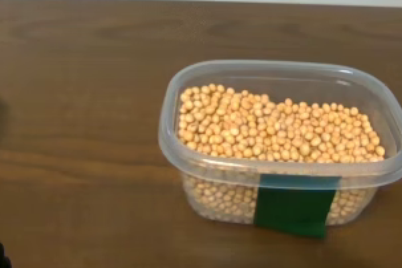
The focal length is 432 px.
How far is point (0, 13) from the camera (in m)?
0.56
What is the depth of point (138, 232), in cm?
29.1
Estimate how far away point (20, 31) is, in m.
0.52
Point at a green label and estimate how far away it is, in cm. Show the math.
Location: (295, 207)
Edges: (258, 197), (328, 208)
Apparent span = sqrt((328 - 258)^2 + (208 - 197)^2) = 71 px
True span ≈ 4.6 cm
Depth = focal length * true span / apparent span = 432 * 4.6 / 71 = 28.0 cm
